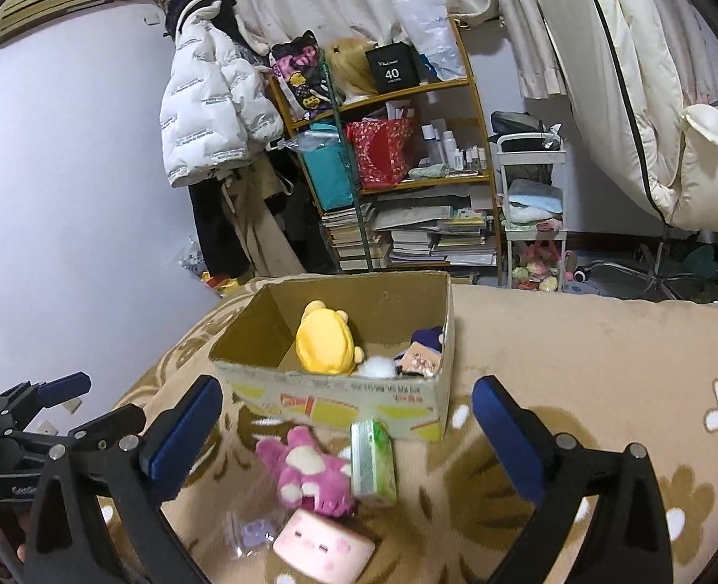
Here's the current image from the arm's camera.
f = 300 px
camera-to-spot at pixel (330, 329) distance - 35.1 cm.
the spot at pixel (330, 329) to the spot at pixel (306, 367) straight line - 6.0 cm.
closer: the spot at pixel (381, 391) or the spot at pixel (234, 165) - The spot at pixel (381, 391).
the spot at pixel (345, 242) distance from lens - 120.3 cm.
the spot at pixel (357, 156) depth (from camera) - 99.0 cm.
